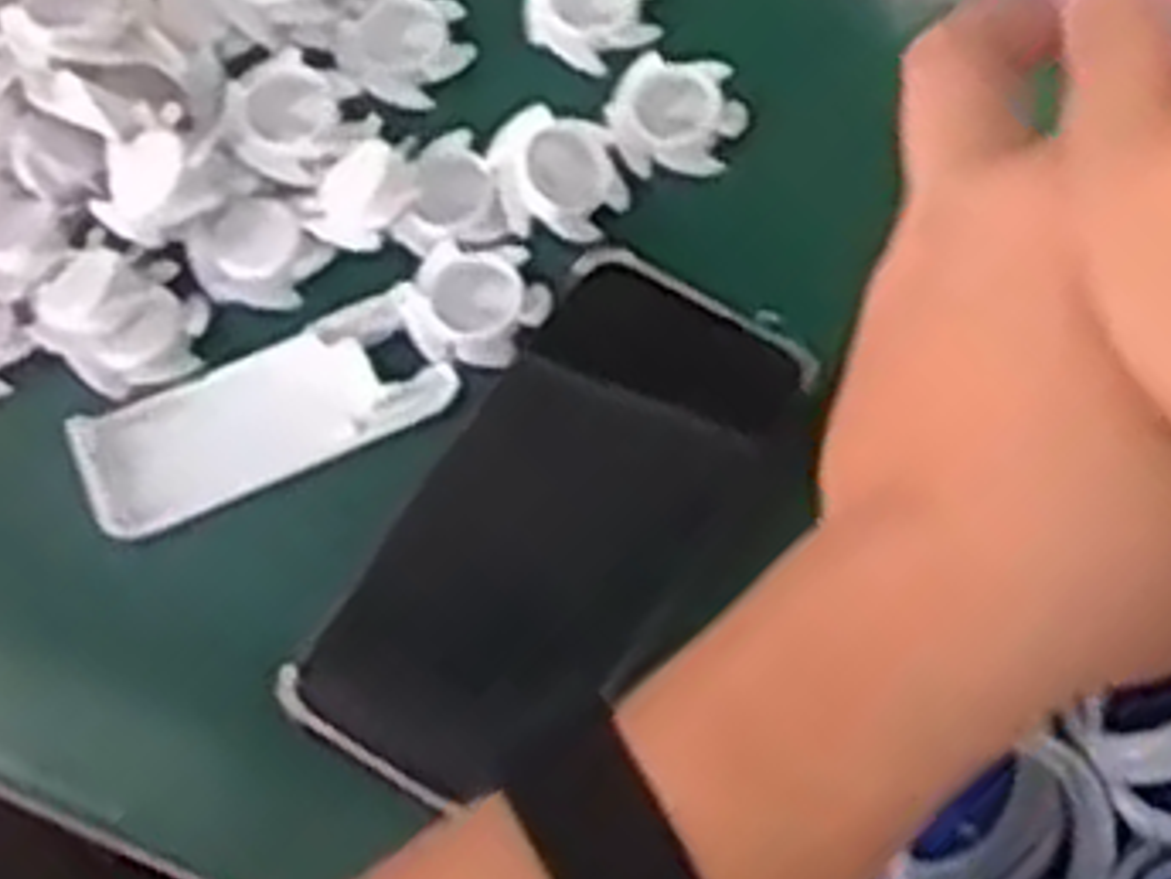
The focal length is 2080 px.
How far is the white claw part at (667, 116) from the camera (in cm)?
63.1
